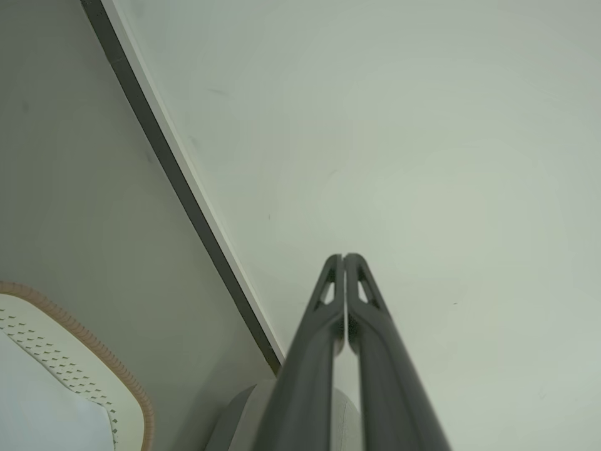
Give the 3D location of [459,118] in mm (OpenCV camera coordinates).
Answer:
(296, -201, 544)

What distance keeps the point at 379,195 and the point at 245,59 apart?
366 millimetres

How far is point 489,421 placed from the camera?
2.981 ft

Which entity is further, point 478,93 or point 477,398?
point 477,398

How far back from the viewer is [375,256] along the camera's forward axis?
2.349 feet

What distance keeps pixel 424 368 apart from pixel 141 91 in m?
0.999

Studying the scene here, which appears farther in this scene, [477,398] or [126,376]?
[477,398]

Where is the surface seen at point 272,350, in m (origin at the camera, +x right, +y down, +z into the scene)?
(-0.084, 0.386, 0.939)

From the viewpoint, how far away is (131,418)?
41.1 cm

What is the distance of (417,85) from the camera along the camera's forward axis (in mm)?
537

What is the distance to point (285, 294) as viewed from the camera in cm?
83.6

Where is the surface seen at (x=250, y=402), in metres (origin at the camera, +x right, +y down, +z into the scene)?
(-0.114, 0.406, 0.693)

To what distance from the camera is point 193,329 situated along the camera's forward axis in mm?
723

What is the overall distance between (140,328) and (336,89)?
1.907 feet

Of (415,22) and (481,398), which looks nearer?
(415,22)

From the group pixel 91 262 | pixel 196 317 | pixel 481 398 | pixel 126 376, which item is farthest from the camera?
pixel 481 398

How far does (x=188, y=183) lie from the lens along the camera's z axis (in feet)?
2.369

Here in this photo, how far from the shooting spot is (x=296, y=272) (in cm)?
79.1

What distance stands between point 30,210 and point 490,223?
2.673 ft

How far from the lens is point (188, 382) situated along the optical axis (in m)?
0.680

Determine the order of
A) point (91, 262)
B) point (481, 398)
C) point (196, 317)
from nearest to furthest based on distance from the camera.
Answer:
point (91, 262) < point (196, 317) < point (481, 398)

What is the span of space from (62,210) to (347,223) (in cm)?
51.5

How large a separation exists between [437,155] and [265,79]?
1.190ft
